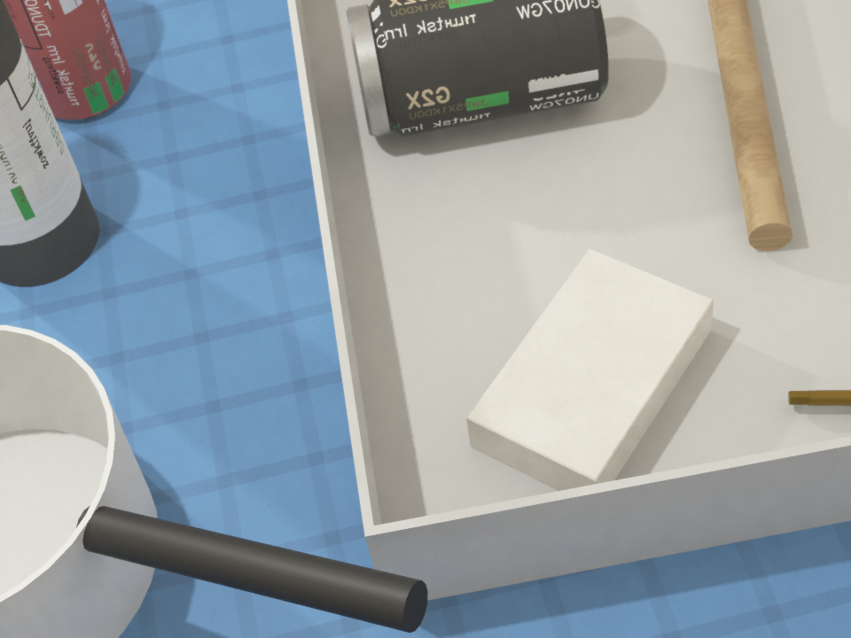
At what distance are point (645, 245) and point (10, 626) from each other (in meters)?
0.412

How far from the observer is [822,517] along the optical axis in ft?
2.361

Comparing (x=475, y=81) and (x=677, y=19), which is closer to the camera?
(x=475, y=81)

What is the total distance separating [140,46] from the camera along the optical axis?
1002 mm

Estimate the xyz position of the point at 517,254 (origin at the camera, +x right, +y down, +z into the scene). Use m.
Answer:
(0.054, -0.038, 0.851)

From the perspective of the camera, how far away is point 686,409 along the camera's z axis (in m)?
0.774

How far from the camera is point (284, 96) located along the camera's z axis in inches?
37.68

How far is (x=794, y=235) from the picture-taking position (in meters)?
0.838

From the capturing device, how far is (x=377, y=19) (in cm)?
86.1

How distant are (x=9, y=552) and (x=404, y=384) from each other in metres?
0.230

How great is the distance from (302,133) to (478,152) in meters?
0.118

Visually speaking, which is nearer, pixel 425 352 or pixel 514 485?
pixel 514 485

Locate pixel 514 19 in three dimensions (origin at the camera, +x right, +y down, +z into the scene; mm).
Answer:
(53, -177, 853)

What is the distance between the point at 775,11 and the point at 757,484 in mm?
397

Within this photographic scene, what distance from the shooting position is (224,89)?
0.967 meters

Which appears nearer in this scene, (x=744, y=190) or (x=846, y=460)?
(x=846, y=460)

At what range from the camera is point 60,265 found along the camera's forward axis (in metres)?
0.873
